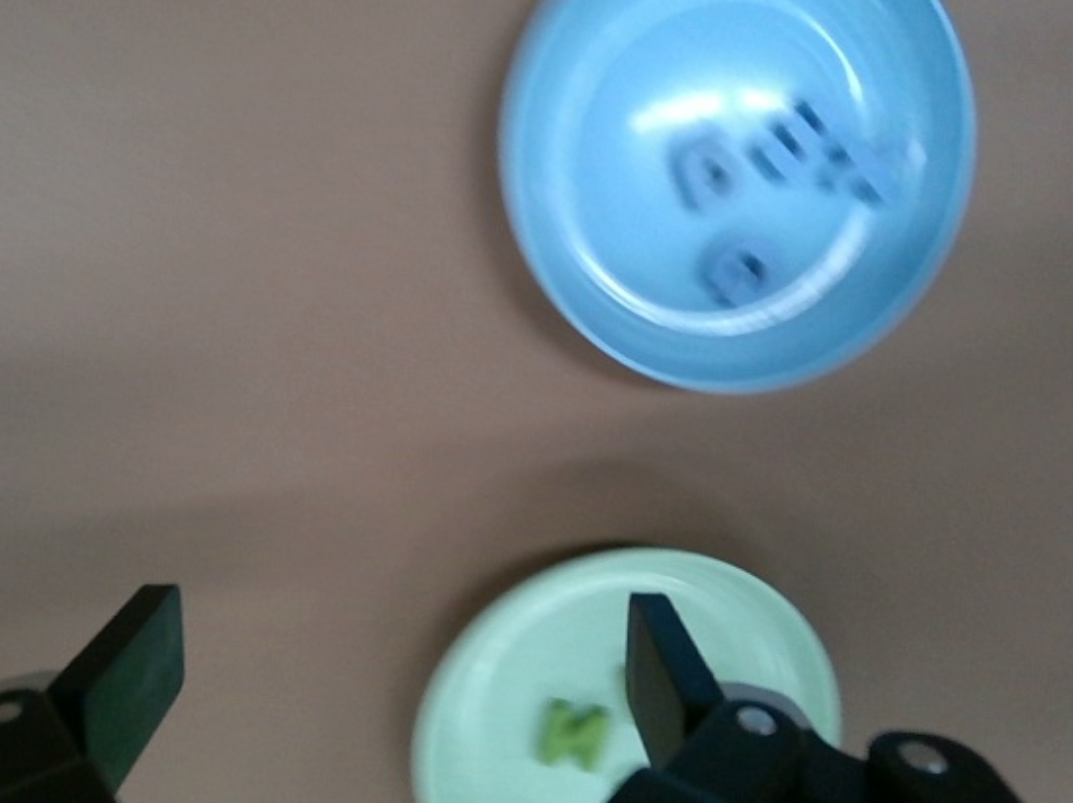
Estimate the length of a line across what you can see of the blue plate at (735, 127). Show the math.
Actual size ~ 20.3 cm
Edges: (501, 140), (974, 140)
Size in pixels = 974 - 501 = 473 px
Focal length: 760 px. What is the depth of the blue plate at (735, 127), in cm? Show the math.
Distance from the camera = focal length * actual size / size in pixels = 760 * 20.3 / 473 = 32.6 cm
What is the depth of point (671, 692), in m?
0.117
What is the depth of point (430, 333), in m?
0.334
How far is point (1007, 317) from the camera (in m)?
0.359
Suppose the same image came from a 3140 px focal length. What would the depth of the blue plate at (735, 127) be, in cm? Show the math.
Distance from the camera = focal length * actual size / size in pixels = 3140 * 20.3 / 473 = 134.8 cm
